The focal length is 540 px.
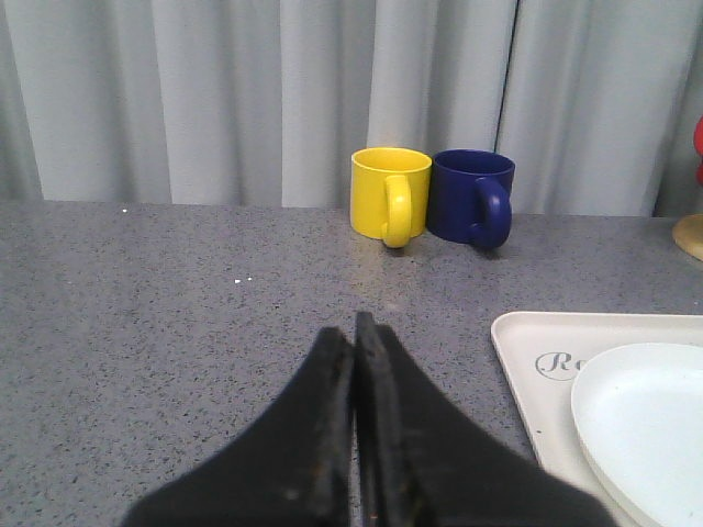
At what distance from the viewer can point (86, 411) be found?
35.4 centimetres

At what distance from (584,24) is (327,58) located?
278 mm

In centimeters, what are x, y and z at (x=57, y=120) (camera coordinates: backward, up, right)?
(-63.5, 13.9, -34.4)

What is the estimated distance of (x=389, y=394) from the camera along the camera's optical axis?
0.086 metres

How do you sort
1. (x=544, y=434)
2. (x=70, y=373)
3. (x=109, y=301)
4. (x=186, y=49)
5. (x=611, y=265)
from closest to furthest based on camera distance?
(x=544, y=434) → (x=70, y=373) → (x=109, y=301) → (x=611, y=265) → (x=186, y=49)

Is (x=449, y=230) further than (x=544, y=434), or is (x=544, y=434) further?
(x=449, y=230)

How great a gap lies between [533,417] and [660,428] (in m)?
0.079

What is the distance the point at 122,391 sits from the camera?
14.60 inches

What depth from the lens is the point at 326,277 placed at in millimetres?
517

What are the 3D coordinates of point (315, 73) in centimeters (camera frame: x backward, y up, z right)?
(-60.4, 18.6, -4.1)

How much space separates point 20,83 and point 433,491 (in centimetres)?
70.5

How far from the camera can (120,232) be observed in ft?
1.963

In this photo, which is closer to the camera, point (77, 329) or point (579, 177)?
point (77, 329)

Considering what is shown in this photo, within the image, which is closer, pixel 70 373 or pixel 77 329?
pixel 70 373

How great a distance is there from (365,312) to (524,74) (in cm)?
32.4

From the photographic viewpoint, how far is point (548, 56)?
0.586m

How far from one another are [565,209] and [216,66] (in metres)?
0.451

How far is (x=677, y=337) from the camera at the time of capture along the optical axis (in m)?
0.439

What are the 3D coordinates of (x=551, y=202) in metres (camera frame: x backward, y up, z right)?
(-0.675, 0.046, 0.249)

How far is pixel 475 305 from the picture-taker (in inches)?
18.78

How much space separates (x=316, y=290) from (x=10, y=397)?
0.243 meters

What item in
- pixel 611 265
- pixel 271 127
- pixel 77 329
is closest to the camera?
pixel 77 329

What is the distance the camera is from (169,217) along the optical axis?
63.5 cm
